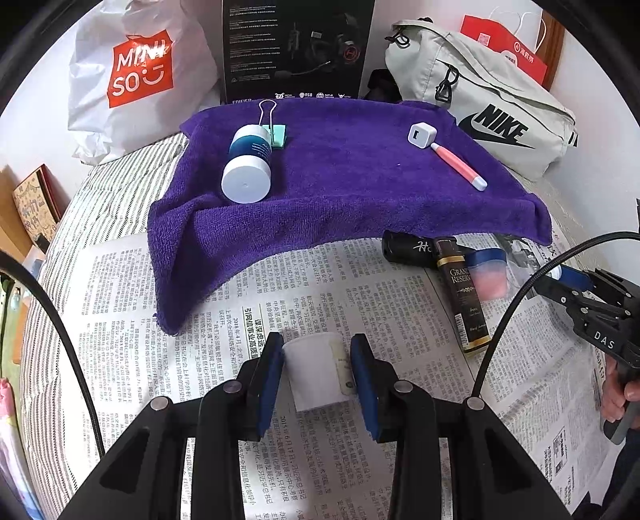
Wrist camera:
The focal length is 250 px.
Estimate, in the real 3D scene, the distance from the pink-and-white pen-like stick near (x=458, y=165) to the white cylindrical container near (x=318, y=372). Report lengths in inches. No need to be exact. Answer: I'd say 11 in.
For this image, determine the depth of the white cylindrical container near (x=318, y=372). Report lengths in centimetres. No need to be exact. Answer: Estimated at 10 cm.
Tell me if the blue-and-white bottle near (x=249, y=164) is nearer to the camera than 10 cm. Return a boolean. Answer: false
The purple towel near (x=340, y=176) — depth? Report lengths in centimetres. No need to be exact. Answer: The camera is 20 cm from the purple towel near (x=340, y=176).
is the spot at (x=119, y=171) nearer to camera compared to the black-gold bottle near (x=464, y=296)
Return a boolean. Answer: false
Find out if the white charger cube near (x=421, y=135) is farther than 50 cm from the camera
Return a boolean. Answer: false
